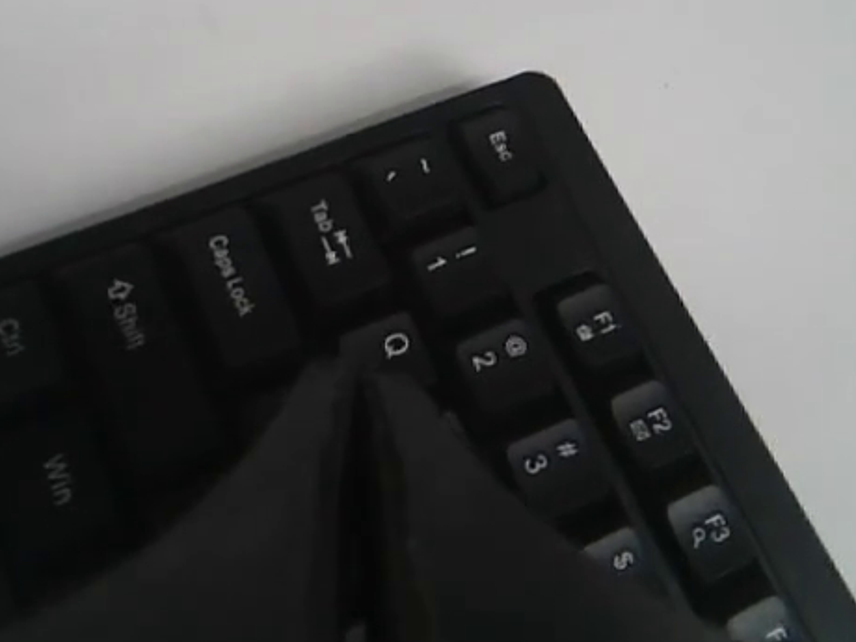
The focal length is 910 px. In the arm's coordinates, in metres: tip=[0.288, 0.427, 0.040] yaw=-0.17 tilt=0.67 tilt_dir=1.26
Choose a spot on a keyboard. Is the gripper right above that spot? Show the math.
Keyboard: pixel (58, 393)
Spot straight below the gripper: (316, 483)
Gap right in the image ≈ -0.044 m
Gap up in the image ≈ 0.014 m
Image right, in the arm's axes = (cos(yaw), sin(yaw)) = (cos(-0.17), sin(-0.17)) = (0.986, -0.169)
Image up, in the arm's axes = (-sin(yaw), cos(yaw)) = (0.169, 0.986)
Move = gap right × image right + gap up × image up = -0.044 × (0.986, -0.169) + 0.014 × (0.169, 0.986) = (-0.041, 0.021) m
Goal = tip + move = (0.288, 0.427) + (-0.041, 0.021) = (0.247, 0.448) m
Distance to move = √((-0.041)² + 0.021²) = 0.046 m
Lined up (within 0.02 m)? 0.046 ≥ 0.02, so no
